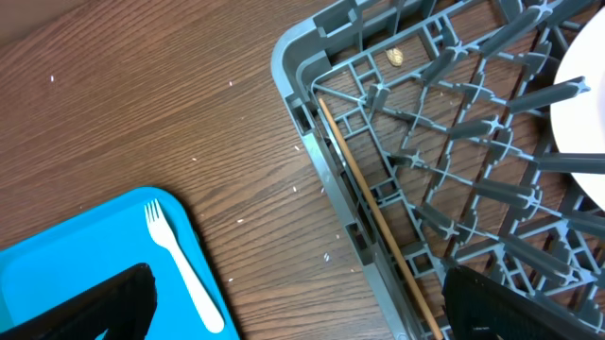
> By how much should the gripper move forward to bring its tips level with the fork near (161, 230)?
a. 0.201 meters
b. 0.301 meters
a
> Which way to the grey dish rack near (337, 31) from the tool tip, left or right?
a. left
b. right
b
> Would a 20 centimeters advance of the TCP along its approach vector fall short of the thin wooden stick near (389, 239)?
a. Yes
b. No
b
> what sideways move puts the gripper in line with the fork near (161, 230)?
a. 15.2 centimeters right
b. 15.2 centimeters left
b
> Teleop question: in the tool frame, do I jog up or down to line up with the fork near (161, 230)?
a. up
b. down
b
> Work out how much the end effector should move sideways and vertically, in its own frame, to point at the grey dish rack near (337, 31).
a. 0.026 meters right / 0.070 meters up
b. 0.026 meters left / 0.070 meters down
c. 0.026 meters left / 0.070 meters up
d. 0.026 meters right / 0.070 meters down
a
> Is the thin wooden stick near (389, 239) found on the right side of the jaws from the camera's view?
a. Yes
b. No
a
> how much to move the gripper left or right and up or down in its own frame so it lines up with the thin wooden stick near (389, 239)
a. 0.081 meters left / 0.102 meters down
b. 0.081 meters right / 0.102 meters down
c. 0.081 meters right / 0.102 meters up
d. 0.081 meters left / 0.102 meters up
b
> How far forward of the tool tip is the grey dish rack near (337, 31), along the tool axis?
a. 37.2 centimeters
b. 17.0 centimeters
b
